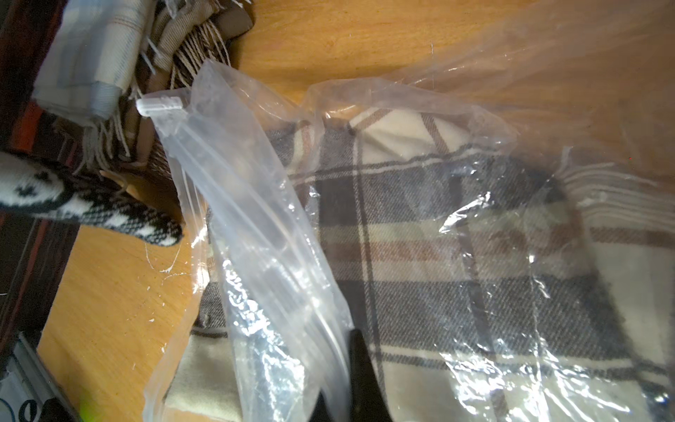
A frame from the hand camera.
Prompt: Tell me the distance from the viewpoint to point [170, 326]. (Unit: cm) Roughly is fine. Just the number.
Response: 33

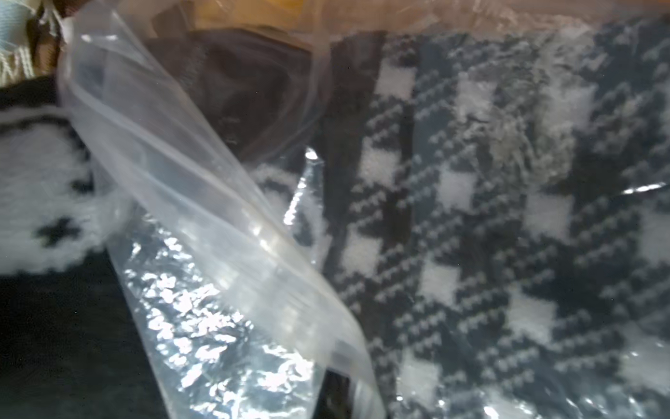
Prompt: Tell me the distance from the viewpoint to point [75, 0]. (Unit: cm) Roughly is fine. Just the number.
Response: 26

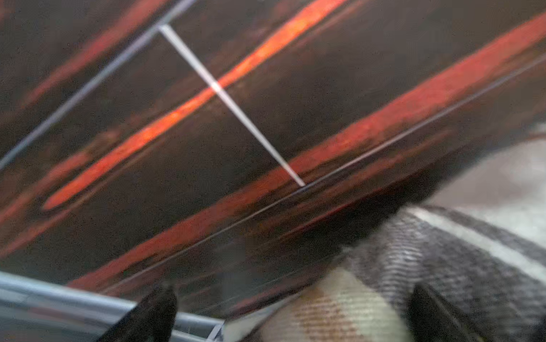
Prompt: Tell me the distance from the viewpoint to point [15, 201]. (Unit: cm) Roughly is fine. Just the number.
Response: 14

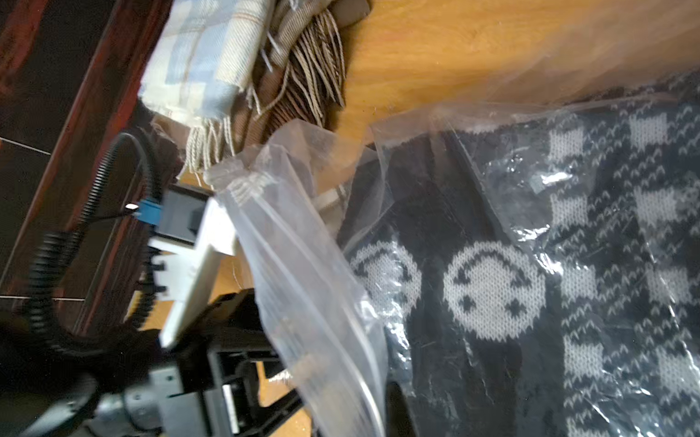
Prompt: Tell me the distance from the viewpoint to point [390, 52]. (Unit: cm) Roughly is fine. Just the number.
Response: 37

